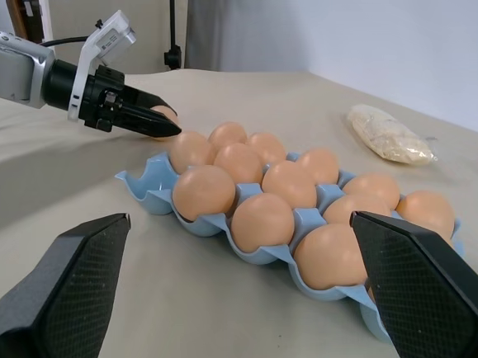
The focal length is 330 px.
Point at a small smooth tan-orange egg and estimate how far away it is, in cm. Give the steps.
Pixel: (262, 220)
Endpoints: (230, 229), (292, 214)
Span in pixels = sqrt((292 - 230)**2 + (229 - 214)**2) = 64 px
Real span ~ 4.3 cm
Depth = focal length * real span / span in pixels = 330 * 4.3 / 64 = 22.2 cm
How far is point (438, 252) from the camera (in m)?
0.069
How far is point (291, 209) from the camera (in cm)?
24.4
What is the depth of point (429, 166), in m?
0.436
